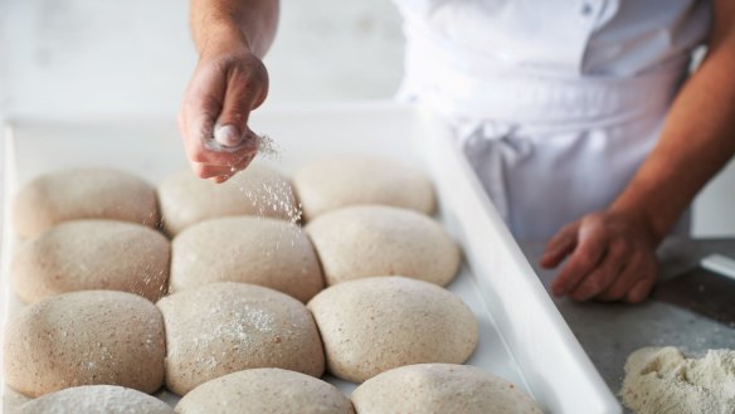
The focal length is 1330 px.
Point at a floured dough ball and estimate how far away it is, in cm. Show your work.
Position in the image: (441, 391)
Opposite edges: (355, 391), (531, 399)
Size in the image = sqrt((531 - 355)**2 + (399 - 391)**2) = 176 px
Actual size ~ 12.5 cm
Distance from the camera = focal length * actual size / size in the image = 1330 * 12.5 / 176 = 94.5 cm
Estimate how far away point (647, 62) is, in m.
1.30
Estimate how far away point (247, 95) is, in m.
0.94
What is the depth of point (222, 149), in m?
0.93
